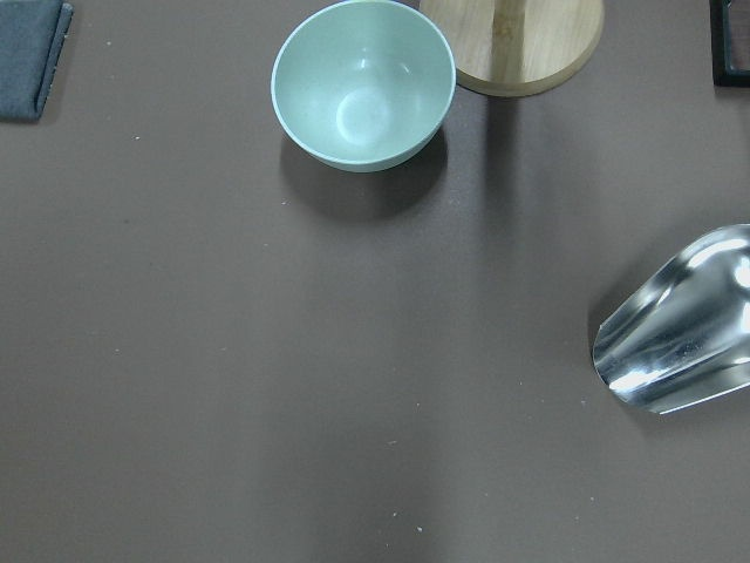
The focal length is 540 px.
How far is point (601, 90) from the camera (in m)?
0.430
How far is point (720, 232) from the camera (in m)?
0.367
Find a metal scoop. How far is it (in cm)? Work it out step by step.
Position in the image: (673, 348)
Endpoints: (671, 259), (671, 411)
Apparent size = 411 - 259 = 152 px
Physical size ~ 10.1 cm
Depth = focal length * physical size / apparent size = 540 * 10.1 / 152 = 35.9 cm
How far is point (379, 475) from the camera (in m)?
0.380
